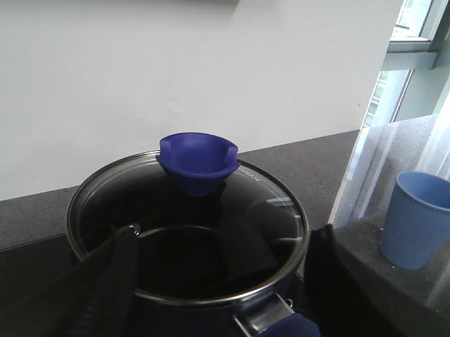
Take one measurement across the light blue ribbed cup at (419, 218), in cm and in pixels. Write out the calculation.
True size ≈ 12.0 cm
Endpoints: (407, 268), (430, 175)
Size in pixels = √((430 - 407)² + (268 - 175)²) = 96 px
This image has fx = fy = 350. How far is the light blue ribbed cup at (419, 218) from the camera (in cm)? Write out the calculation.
Distance from the camera = focal length · true size / size in pixels = 350 · 12.0 / 96 = 43.8 cm
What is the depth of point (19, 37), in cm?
37.5
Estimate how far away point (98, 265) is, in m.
0.09
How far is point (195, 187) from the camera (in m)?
0.22
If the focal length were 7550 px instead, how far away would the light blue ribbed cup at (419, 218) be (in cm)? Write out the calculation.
Distance from the camera = focal length · true size / size in pixels = 7550 · 12.0 / 96 = 943.8 cm
